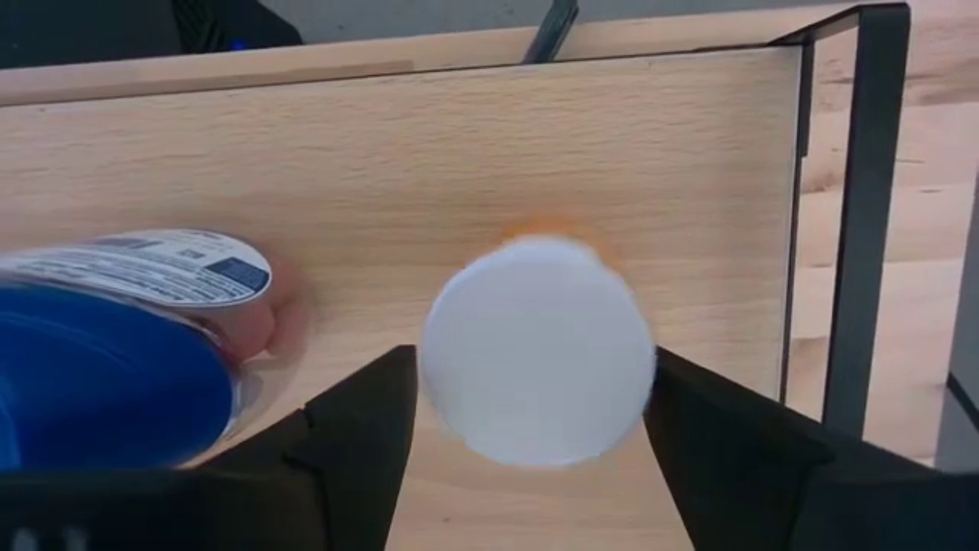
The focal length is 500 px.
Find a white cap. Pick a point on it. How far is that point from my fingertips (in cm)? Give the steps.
Where the fingertips would meet: pixel (533, 364), depth ≈ 10.9 cm
White cap: pixel (539, 352), depth ≈ 8.6 cm
Forward = object depth - fingertip depth = 8.6 - 10.9 = -2.3 cm
Right of the fingertips ≈ -0.1 cm
Down from the fingertips ≈ -0.6 cm
Straight-line distance = √(forward² + right² + down²) = √((-2.3)² + (-0.1)² + (-0.6)²) = 2.4 cm
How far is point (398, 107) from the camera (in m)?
0.152
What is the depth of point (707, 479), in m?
0.078
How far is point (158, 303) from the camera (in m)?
0.095
